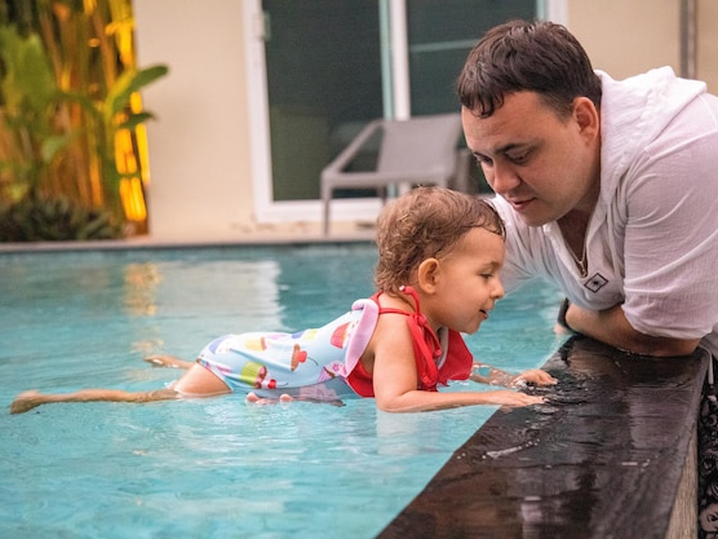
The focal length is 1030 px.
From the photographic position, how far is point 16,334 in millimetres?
5161

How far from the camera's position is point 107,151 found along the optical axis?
11147 millimetres

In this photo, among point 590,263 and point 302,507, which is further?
point 590,263

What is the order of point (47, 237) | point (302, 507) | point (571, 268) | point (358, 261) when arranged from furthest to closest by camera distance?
point (47, 237) → point (358, 261) → point (571, 268) → point (302, 507)

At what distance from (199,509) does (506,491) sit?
651 mm

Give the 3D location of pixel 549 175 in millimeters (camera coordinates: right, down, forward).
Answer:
(447, -221, 2423)

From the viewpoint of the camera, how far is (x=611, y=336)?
2981mm

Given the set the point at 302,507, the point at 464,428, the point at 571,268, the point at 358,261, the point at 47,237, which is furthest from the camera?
the point at 47,237

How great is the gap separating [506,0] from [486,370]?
7837 millimetres

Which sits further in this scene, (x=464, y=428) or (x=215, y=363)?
(x=215, y=363)

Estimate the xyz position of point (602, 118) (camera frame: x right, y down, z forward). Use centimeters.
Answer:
(58, -36, 247)

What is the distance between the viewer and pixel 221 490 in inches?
83.9

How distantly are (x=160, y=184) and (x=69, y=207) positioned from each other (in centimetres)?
117

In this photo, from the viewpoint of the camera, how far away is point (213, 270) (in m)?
7.93

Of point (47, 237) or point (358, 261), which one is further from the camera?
point (47, 237)

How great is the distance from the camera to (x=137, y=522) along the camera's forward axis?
78.3 inches

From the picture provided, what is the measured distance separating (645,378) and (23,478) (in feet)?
4.96

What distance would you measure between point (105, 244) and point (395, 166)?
2.86m

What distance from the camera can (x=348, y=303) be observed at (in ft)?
18.1

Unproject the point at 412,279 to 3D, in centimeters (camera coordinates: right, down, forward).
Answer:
(15, 3, 283)

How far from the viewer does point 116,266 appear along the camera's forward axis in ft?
28.5

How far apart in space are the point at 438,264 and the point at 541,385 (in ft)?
1.40

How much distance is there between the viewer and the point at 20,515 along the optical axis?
83.3 inches
